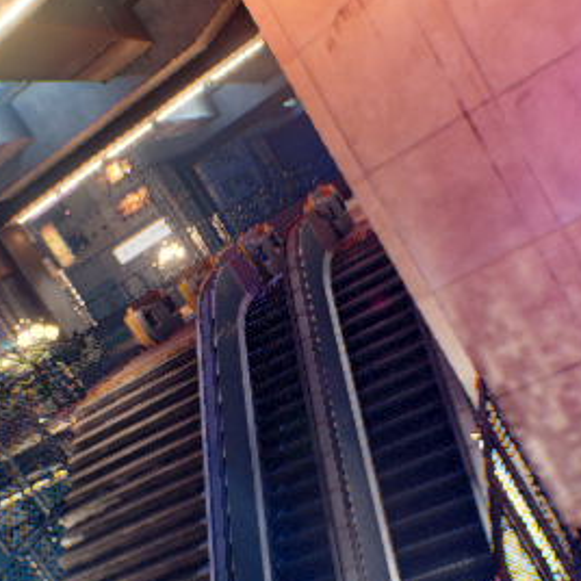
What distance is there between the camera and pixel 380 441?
10.9m

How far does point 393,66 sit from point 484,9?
0.98 m

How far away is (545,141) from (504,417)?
312 centimetres

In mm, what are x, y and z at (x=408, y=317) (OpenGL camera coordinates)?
(1976, -511, -11931)

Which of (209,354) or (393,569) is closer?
(393,569)

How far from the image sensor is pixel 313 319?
11.5m

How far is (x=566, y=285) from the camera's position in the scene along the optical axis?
7.77 meters

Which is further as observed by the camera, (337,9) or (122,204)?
(122,204)

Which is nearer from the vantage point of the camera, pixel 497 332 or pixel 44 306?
pixel 497 332

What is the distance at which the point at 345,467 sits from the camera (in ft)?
31.4

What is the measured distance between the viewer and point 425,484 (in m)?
9.85

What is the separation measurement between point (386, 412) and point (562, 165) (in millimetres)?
5023

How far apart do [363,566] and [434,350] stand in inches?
127

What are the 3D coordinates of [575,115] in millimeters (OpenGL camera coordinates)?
(2824, 1701, -7337)

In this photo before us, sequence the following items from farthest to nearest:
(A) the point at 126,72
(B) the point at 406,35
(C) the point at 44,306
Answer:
(C) the point at 44,306
(A) the point at 126,72
(B) the point at 406,35

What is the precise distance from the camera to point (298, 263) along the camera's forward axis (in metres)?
12.4

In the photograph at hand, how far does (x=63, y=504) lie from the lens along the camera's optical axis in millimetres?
13419

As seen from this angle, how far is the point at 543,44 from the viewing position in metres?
7.23

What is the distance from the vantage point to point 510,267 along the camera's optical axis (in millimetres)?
7835

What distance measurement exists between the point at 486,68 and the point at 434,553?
6161 millimetres

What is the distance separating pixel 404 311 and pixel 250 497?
13.3ft

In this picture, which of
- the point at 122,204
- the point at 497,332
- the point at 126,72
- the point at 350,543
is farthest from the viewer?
the point at 122,204

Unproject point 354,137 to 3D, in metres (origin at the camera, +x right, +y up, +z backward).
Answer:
(0.67, 1.62, -7.81)
